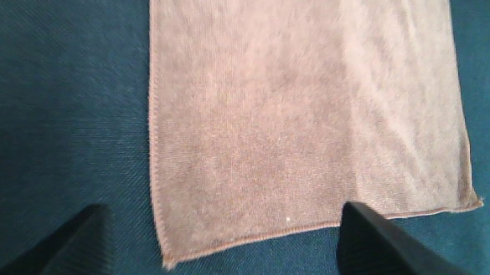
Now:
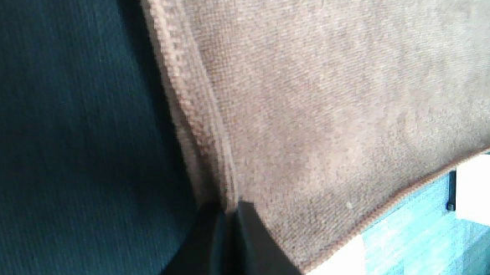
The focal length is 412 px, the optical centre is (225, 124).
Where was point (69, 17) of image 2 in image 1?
[149, 230]
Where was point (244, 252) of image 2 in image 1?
on the gripper
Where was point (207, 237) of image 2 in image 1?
on the gripper
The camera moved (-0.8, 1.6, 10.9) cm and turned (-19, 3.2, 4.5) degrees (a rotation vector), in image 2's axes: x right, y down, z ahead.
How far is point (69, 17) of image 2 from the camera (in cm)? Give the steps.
Match in image 1: (149, 230)
Lens distortion: small
Without the rotation = (149, 230) rotated by (19, -3.2, -4.5) degrees = (131, 98)
Parallax in y = 98 − 17 = 81 px
Pixels from centre = 98 − 124 = -26 px
Depth = (focal length × move down − pixels from centre × move ahead) / parallax = (412 × 1.6 − (-26) × 10.9) / 81 = (659.2 − (-283.4)) / 81 = 942.6 / 81 = 11.6 cm
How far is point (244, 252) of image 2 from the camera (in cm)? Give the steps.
Match in image 1: it moves with the camera, so can't triangulate
Depth by eye ≈ 8.9 cm
